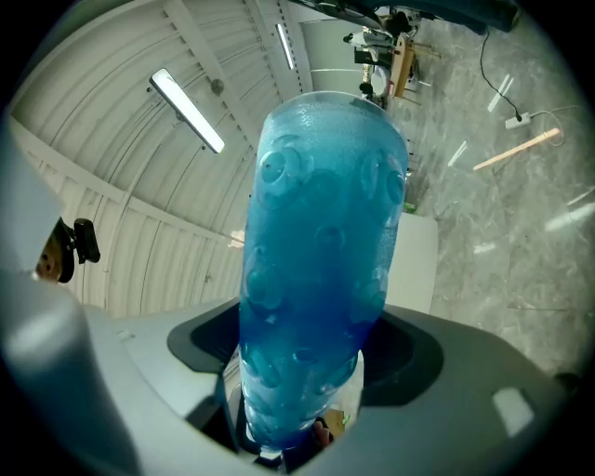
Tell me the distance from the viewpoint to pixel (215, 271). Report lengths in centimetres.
roughly 231.0 centimetres
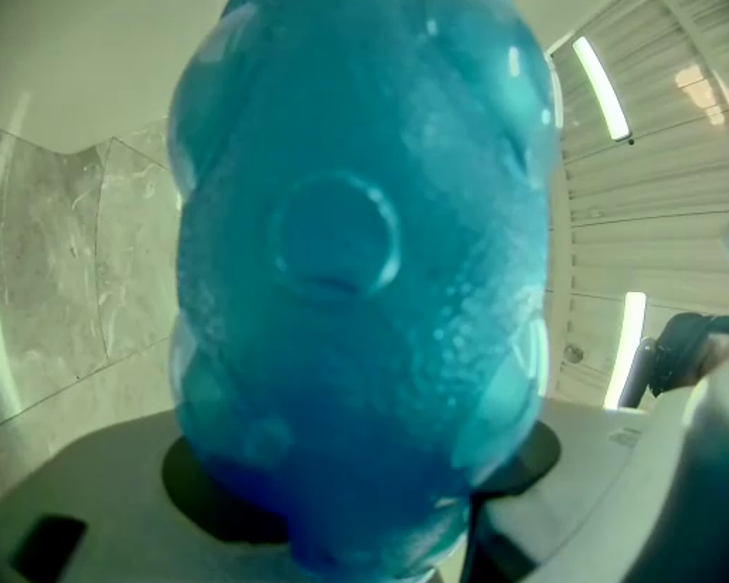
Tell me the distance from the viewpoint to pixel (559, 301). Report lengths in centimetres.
roughly 182.4 centimetres
